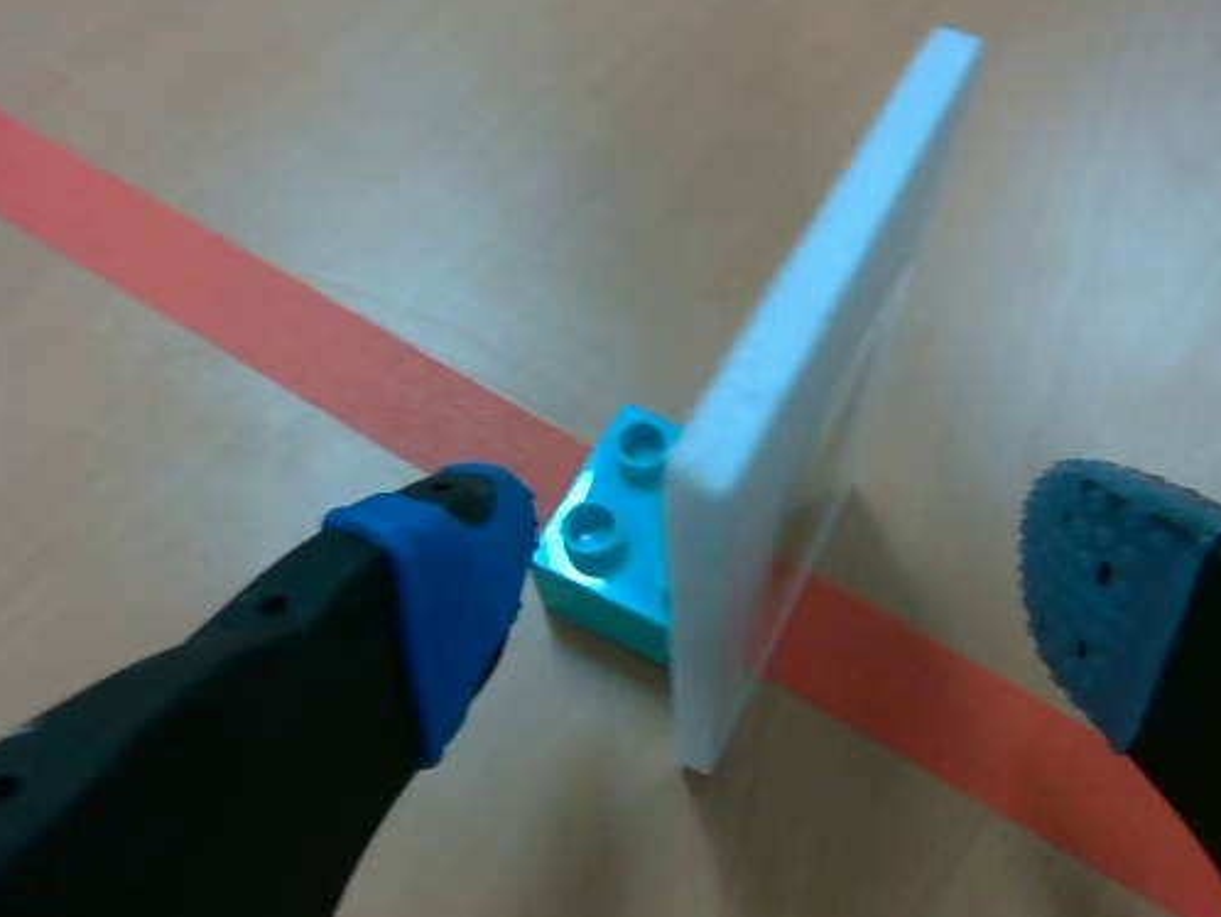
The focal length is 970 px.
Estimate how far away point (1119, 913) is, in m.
0.141
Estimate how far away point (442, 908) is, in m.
0.135
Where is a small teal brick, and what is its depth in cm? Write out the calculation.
Location: (599, 565)
Edge pixels: (599, 633), (608, 430)
Size in the image = √((608 - 599)² + (633 - 430)²) = 203 px
Actual size ≈ 3.2 cm
Depth = focal length · actual size / size in the image = 970 · 3.2 / 203 = 15.3 cm
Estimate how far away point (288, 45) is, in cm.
20.3
